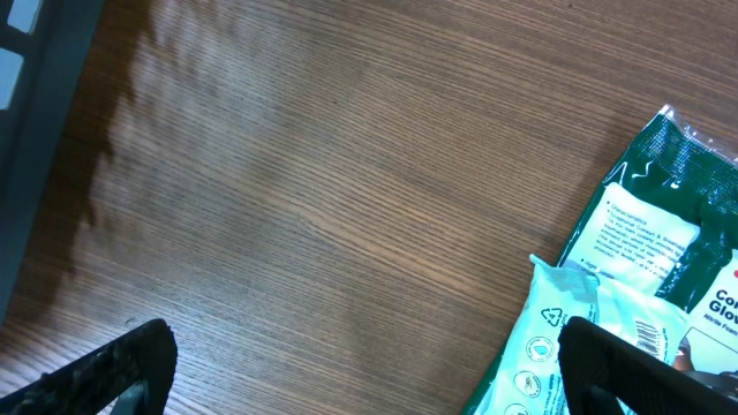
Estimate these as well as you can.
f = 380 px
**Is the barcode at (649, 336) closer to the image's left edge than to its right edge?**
No.

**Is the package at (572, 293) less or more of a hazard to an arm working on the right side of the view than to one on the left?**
More.

